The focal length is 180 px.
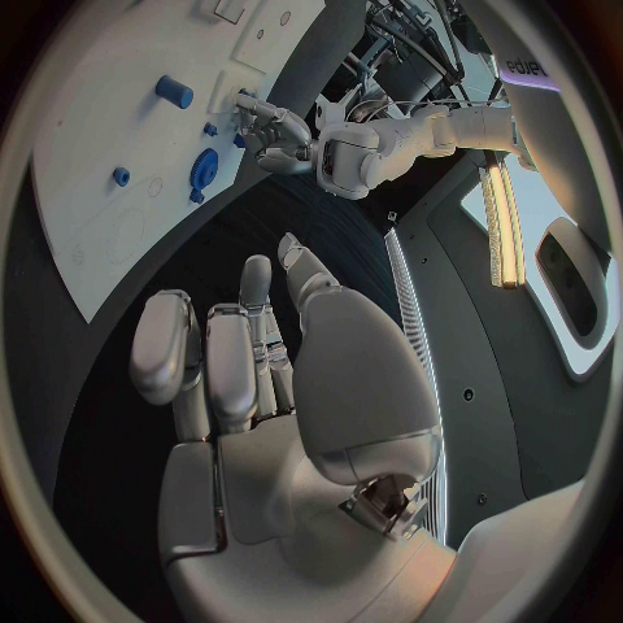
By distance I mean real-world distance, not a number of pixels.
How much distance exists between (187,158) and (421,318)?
6.421ft

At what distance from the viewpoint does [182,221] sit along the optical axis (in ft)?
0.91

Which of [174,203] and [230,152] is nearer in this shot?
[174,203]

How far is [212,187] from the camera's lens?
0.30 meters

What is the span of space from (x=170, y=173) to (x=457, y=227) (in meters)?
2.42

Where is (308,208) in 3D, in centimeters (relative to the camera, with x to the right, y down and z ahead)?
(1.6, -78.6, 155.2)

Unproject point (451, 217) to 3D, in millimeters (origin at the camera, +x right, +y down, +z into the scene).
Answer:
(1797, -940, 1614)

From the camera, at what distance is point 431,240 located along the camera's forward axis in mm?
1820

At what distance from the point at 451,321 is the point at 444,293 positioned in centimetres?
27.0

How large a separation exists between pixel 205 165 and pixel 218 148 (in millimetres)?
49

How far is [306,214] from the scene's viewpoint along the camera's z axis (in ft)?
4.85

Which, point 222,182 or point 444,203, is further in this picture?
point 444,203

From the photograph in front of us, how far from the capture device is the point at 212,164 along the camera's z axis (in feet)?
0.74

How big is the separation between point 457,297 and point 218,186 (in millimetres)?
1851

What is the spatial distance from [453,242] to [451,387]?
129.6 cm

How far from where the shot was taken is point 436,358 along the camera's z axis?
4.086 ft

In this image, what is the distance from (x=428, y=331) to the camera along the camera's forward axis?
1426 mm

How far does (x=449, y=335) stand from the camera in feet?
3.98

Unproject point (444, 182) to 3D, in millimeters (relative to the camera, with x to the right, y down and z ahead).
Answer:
(2114, -1589, 1899)

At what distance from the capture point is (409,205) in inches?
95.78

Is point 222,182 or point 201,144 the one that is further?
point 222,182

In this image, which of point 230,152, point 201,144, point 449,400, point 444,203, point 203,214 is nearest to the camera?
point 201,144

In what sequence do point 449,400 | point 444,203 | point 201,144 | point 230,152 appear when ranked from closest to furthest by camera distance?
point 201,144 → point 230,152 → point 449,400 → point 444,203
